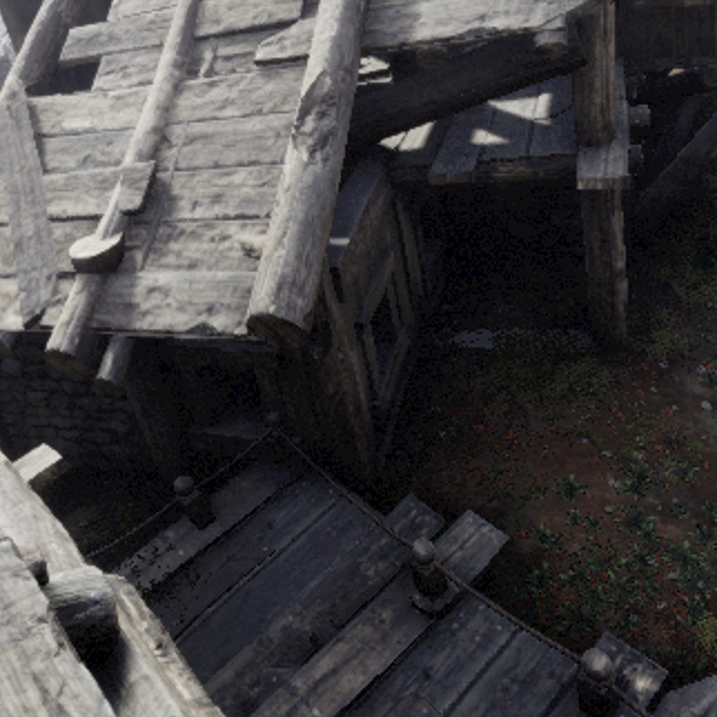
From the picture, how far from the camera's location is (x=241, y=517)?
7.75 metres

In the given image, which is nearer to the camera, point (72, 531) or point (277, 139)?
point (277, 139)

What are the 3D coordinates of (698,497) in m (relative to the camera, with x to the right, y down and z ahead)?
(3.23, 1.24, 7.39)

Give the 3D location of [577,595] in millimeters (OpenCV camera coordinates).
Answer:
(1910, 1993, 6900)

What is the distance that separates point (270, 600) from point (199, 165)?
4266 millimetres

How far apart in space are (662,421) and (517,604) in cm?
268

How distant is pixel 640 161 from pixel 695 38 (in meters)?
2.58

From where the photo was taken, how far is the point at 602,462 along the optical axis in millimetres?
7900

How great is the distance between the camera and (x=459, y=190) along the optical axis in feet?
34.6

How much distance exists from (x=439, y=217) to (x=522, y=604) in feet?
18.6

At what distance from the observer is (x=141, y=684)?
3.16 m

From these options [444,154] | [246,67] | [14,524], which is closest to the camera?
[14,524]

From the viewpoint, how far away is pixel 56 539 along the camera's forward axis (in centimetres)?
393

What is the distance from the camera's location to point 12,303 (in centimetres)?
717

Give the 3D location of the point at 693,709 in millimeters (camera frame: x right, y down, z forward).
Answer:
(2372, 2410, 5790)

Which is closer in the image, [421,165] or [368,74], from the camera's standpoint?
[421,165]

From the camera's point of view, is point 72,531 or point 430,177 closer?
point 430,177

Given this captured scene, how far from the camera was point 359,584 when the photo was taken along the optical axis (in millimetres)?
7143

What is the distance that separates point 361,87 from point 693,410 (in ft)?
19.3

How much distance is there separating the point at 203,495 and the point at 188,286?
272 cm

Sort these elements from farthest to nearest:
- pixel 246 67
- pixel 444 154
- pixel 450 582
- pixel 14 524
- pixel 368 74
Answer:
pixel 368 74, pixel 444 154, pixel 246 67, pixel 450 582, pixel 14 524

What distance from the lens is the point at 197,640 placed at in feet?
23.0

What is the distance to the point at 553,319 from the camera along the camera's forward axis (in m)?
9.59
